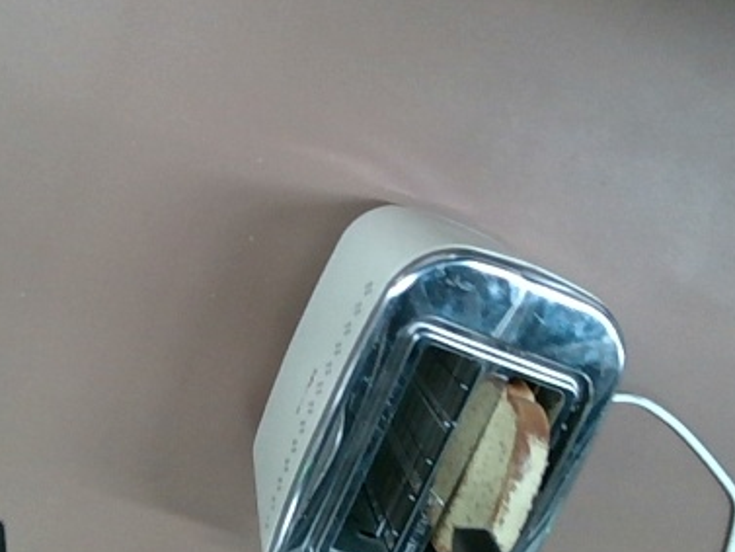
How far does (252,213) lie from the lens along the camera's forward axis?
0.56 meters

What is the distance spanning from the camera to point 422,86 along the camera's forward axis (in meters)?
0.56

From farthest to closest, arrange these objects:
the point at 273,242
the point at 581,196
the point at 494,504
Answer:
the point at 581,196 > the point at 273,242 > the point at 494,504

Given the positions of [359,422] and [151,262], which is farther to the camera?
[151,262]

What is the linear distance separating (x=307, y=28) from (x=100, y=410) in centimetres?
32.9

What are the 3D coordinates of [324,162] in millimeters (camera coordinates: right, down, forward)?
(-33, -84, 560)

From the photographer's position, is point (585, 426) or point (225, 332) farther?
point (225, 332)

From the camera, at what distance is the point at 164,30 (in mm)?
515

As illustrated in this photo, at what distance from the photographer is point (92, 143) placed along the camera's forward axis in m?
0.52

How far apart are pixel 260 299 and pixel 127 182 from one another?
132 mm

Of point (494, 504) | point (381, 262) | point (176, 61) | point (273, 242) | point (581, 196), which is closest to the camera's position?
point (494, 504)

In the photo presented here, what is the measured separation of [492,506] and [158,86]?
0.35m

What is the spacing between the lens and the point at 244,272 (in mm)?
567

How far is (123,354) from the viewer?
56.4cm

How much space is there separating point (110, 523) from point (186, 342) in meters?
0.17

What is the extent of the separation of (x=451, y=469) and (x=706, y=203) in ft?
1.11

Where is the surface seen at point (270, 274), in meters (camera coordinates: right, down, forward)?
(-0.075, -0.002, 0.572)

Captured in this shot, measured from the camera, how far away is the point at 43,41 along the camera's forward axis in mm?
501

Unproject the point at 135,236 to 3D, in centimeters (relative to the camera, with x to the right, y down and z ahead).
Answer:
(-17.2, -2.9, 54.5)

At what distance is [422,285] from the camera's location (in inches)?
15.89

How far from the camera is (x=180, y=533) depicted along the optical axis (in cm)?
60.9

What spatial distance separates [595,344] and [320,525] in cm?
18.5

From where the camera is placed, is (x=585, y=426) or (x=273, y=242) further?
(x=273, y=242)
